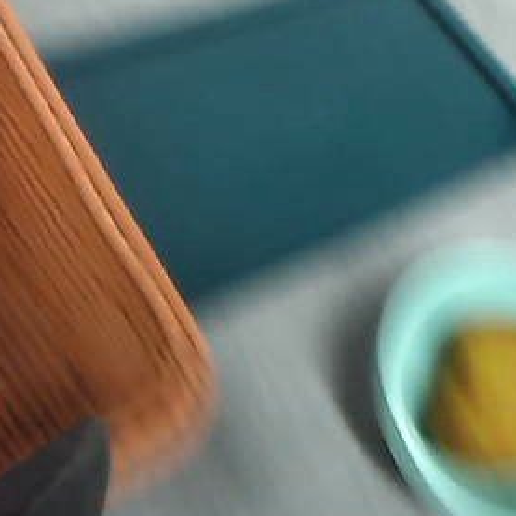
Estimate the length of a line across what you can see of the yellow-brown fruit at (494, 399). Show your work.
Actual size ≈ 6.2 cm
Edges: (480, 466), (511, 321)
Apparent size = √((511 - 480)² + (466 - 321)²) = 148 px
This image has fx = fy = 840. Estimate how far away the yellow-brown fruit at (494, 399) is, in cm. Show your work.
Distance = focal length × actual size / apparent size = 840 × 6.2 / 148 = 35.2 cm
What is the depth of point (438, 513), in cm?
35.4
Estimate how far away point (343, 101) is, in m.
0.453
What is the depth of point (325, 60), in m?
0.466
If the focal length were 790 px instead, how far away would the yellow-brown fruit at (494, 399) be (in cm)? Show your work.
Distance = focal length × actual size / apparent size = 790 × 6.2 / 148 = 33.1 cm
